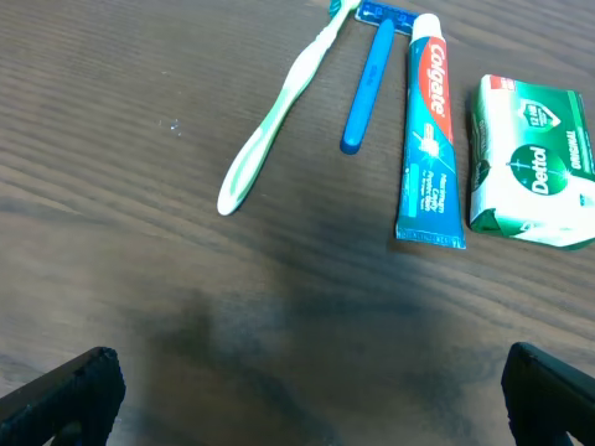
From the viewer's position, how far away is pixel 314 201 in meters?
0.20

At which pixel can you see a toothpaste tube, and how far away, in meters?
[429,136], 0.201 meters

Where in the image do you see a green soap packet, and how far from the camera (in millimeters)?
(534, 161), 186 millimeters

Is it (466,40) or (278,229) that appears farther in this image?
(466,40)

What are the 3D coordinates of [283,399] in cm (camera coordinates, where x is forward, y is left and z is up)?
(15.9, 0.6, -7.0)

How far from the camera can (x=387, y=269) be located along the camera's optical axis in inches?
7.36

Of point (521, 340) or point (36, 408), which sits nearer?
point (36, 408)

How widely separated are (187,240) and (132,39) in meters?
0.13

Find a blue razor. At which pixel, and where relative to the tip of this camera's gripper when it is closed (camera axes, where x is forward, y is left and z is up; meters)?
(370, 82), offset (0.130, -0.040, 0.113)

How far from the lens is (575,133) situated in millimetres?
195

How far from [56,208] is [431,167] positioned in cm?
17.7

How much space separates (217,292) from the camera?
17.5cm

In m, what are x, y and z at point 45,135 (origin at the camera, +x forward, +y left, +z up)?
(0.200, 0.125, 0.043)

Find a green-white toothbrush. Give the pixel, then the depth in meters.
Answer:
(274, 113), 0.208 meters

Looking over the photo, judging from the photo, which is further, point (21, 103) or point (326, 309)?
point (21, 103)

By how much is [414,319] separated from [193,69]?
0.18 m

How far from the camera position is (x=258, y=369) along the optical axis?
163 millimetres

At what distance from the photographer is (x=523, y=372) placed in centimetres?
8.6

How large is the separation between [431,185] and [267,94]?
102mm

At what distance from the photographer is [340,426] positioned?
157 mm

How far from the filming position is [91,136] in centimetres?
20.2
